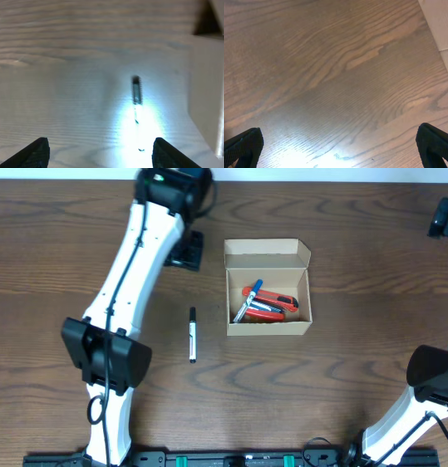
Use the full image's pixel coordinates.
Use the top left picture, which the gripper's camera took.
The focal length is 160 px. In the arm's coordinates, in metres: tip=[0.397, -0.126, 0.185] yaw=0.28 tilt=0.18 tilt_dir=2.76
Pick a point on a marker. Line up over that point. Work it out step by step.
Marker: pixel (136, 91)
Spot straight below the gripper: (114, 70)
Gap right in the image ≈ 0.038 m
Gap up in the image ≈ -0.034 m
Image right, in the arm's axes = (cos(yaw), sin(yaw)) = (cos(0.28), sin(0.28)) = (0.961, 0.276)
Image up, in the arm's axes = (-sin(yaw), cos(yaw)) = (-0.276, 0.961)
Move = gap right × image right + gap up × image up = 0.038 × (0.961, 0.276) + (-0.034) × (-0.276, 0.961) = (0.046, -0.022) m
Goal = tip + move = (0.397, -0.126) + (0.046, -0.022) = (0.443, -0.148) m
Length of the move = √(0.046² + (-0.022)²) = 0.051 m
Already lined up (within 0.02 m)? 0.051 ≥ 0.02, so no
